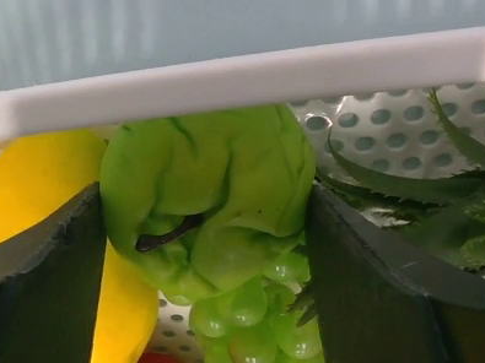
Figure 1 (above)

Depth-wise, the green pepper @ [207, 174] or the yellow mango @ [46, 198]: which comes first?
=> the green pepper
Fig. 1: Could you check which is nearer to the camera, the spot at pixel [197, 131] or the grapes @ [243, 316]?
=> the spot at pixel [197, 131]
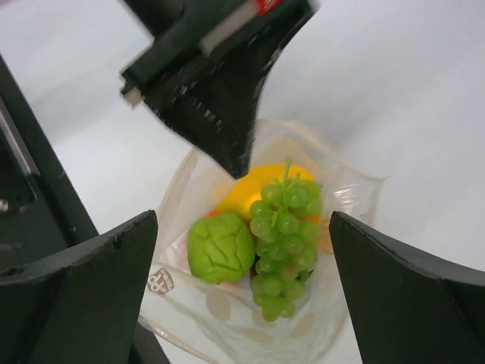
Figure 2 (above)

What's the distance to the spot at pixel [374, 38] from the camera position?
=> around 45.6 cm
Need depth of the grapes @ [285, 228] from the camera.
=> around 27.0 cm
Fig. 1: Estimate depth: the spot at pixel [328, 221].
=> around 12.3 cm
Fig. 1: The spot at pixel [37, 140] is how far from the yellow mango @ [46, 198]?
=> around 2.0 cm
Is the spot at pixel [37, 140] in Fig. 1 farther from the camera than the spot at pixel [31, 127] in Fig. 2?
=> no
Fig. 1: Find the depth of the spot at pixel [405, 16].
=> around 16.5 cm
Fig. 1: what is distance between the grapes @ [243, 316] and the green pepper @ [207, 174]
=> around 7.0 cm
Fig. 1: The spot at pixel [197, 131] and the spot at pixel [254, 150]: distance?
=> around 1.6 cm
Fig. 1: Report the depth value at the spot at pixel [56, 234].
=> around 10.1 cm
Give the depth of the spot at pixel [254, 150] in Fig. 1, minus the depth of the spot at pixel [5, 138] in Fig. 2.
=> -31.8 cm
